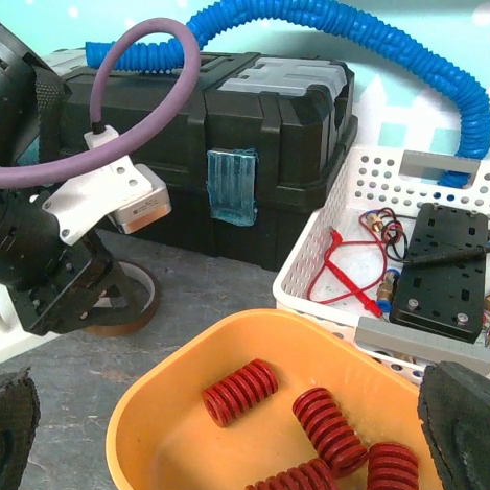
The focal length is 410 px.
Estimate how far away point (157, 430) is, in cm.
27.6
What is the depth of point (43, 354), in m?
0.363
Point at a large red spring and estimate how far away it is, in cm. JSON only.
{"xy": [333, 438], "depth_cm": 26.0}
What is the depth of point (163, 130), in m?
0.380
